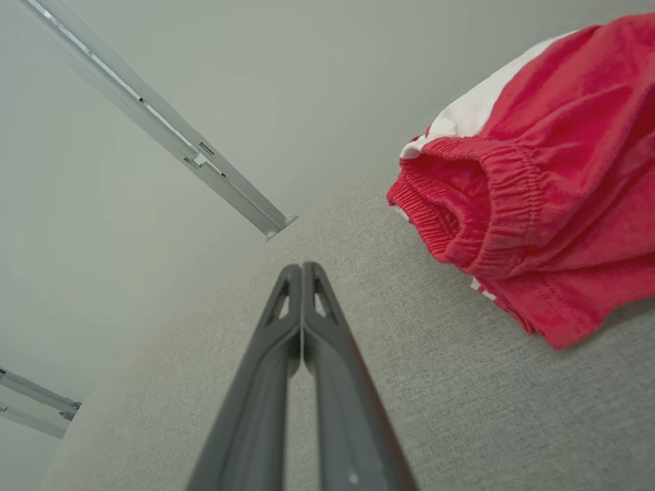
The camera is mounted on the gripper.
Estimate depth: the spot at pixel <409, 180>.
about 0.221 m
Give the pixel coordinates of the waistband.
<506, 199>
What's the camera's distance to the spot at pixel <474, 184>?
about 0.194 m
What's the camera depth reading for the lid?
lid not visible
